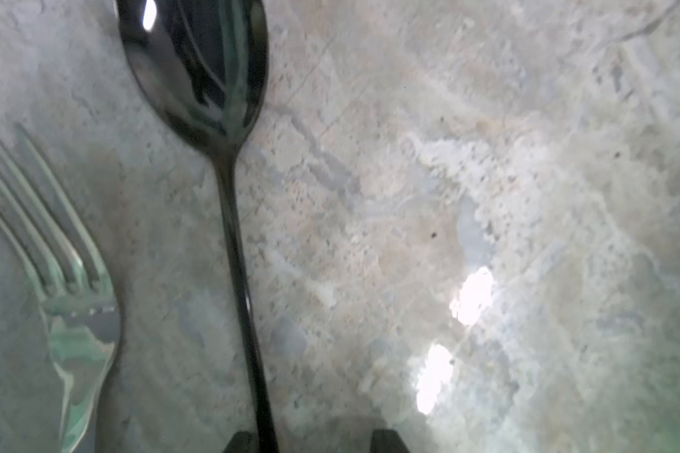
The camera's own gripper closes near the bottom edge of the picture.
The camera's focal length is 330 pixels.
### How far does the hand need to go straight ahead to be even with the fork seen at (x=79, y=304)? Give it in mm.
22 millimetres

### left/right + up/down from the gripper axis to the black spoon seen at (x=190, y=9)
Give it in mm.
left by 34 millimetres, then up by 104 millimetres

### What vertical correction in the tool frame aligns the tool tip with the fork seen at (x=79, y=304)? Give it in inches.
up by 1.2 inches

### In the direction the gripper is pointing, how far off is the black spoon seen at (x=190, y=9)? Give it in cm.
4.7 centimetres

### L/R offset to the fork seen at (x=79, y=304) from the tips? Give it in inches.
left by 2.9 inches

